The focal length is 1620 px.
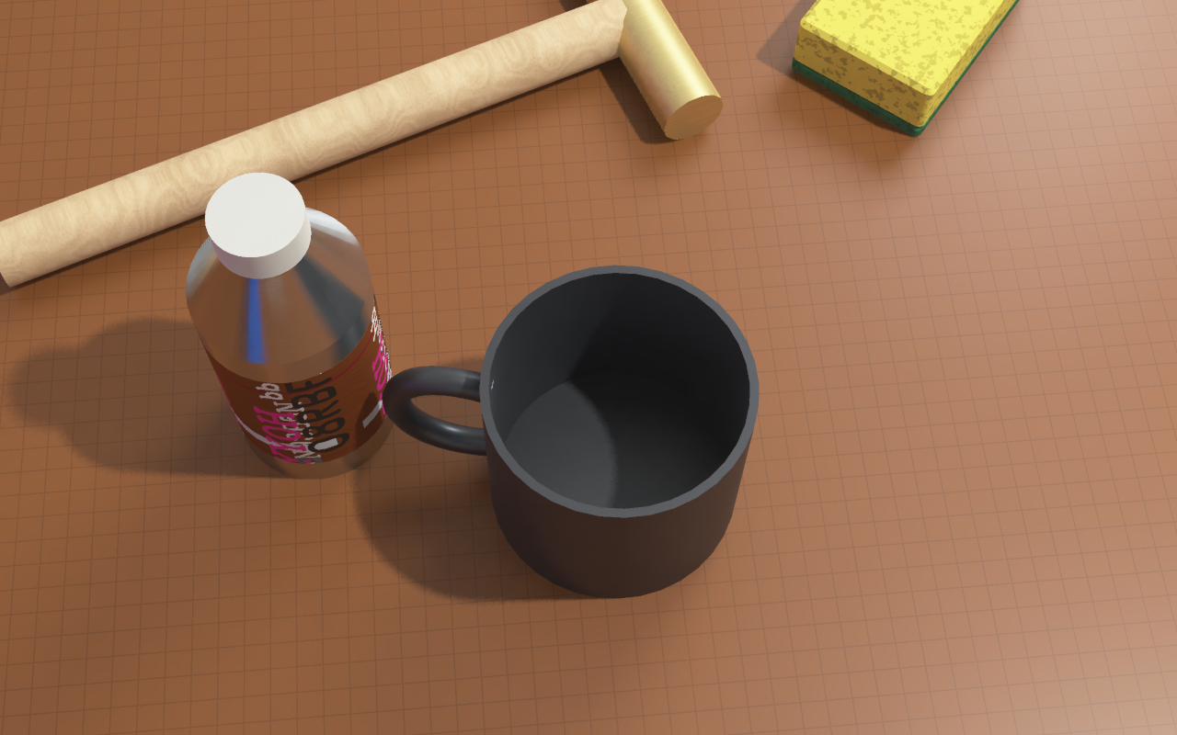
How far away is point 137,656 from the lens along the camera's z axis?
568mm

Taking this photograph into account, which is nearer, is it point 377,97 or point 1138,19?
point 377,97

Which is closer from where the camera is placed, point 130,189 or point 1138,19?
point 130,189

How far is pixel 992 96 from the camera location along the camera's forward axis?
67.8cm

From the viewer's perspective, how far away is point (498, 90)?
0.657 metres

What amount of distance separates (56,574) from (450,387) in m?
0.166

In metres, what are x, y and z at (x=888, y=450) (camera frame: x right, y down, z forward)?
(0.112, 0.031, 0.606)

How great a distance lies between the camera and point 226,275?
0.500 metres

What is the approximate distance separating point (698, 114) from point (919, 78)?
0.292 feet

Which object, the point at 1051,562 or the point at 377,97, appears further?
the point at 377,97

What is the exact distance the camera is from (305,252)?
0.497 metres

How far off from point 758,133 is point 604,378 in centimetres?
13.1

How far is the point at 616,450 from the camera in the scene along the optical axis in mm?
600

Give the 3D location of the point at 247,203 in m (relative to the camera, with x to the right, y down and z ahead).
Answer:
(-0.103, -0.050, 0.489)

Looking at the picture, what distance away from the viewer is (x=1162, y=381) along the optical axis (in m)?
0.620

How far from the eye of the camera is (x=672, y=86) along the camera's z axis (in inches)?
25.50

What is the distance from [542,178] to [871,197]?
0.438 feet
